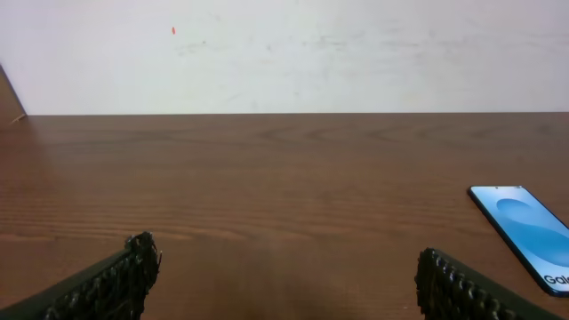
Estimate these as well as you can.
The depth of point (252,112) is 61.0 cm.
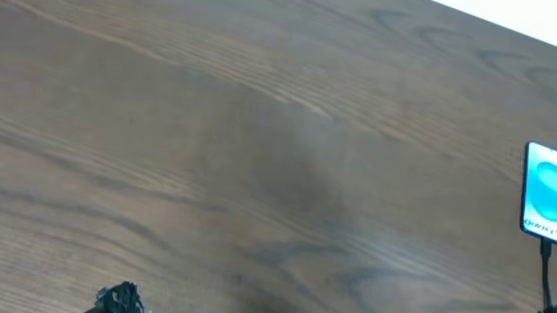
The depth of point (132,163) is 53.0 cm.
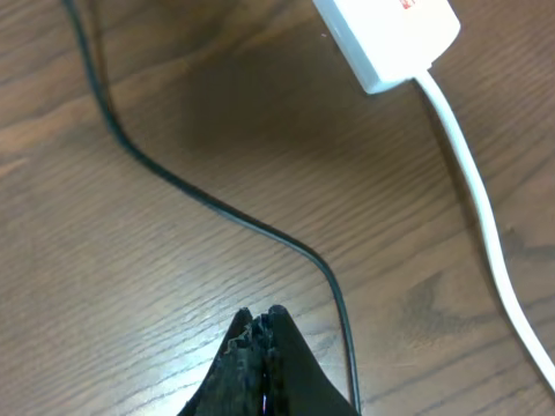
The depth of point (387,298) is 23.5 cm.
